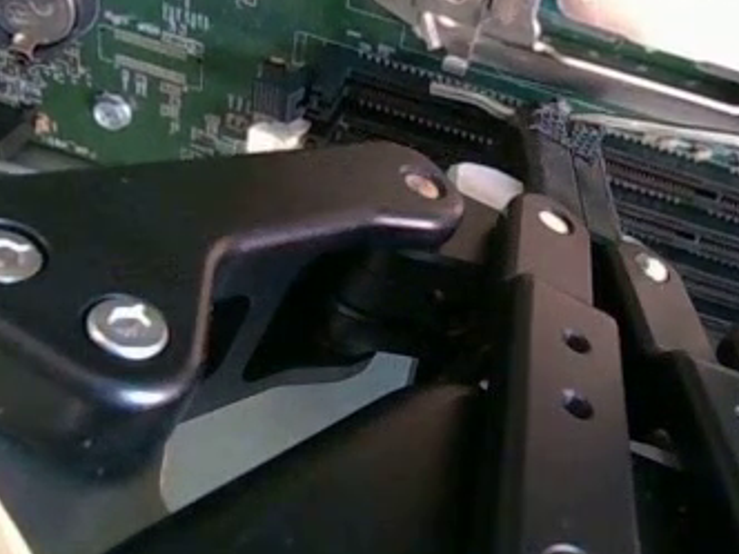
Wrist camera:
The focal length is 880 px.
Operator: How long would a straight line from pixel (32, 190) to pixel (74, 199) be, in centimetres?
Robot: 0.4 cm
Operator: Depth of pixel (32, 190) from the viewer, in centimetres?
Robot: 8.5 cm
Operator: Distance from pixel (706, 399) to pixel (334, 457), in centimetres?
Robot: 4.2 cm
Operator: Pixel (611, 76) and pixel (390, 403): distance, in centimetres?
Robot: 8.2 cm
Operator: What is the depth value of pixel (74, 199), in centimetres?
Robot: 8.7 cm
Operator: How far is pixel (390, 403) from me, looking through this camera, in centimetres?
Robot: 8.8 cm
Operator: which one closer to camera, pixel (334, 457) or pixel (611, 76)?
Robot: pixel (334, 457)
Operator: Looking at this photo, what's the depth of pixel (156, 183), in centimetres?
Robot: 9.4 cm
